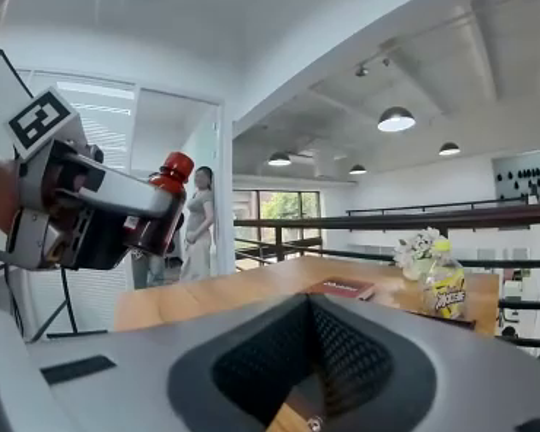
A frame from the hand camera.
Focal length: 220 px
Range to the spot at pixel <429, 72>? around 2.83 m
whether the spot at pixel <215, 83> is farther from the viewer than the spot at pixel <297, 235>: no
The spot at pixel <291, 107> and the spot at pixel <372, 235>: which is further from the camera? the spot at pixel <372, 235>
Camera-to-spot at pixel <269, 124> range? around 5.28 m
